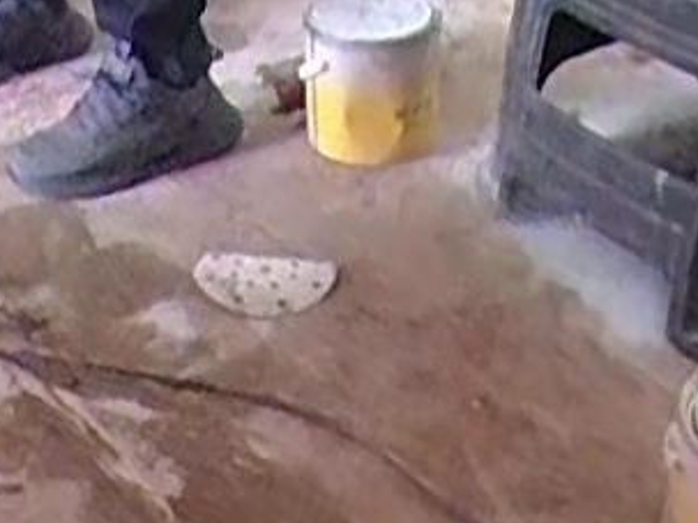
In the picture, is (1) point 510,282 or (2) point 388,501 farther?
(1) point 510,282

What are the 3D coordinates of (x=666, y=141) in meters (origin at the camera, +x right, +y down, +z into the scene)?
(0.385, -0.145, 1.657)

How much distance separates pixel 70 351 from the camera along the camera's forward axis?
4.336 feet

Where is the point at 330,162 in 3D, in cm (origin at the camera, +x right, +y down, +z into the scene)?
(-2.2, -12.0, 165.2)

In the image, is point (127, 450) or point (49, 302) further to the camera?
point (49, 302)

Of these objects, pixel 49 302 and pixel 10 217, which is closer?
pixel 49 302

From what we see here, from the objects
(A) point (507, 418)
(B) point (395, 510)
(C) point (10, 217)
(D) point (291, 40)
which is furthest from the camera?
(D) point (291, 40)

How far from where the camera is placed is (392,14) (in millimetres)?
1592

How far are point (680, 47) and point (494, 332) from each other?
32.7 cm

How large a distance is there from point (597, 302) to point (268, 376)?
1.161ft

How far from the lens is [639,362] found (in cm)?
129.4

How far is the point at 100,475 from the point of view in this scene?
1158 millimetres

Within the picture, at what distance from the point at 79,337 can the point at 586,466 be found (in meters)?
0.511

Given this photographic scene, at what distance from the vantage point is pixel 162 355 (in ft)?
4.358

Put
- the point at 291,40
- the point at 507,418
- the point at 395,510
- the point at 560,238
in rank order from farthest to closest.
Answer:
the point at 291,40 > the point at 560,238 > the point at 507,418 > the point at 395,510

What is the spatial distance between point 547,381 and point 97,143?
0.638 metres

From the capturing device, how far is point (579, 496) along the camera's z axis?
45.13 inches

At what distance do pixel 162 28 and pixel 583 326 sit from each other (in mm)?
609

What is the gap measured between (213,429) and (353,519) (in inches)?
6.76

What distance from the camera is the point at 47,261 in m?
1.504

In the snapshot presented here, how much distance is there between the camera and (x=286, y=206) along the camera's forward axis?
5.198 ft

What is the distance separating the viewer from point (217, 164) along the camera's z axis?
1.668m

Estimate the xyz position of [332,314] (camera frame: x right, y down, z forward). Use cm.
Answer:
(-1.6, 5.3, 137.1)
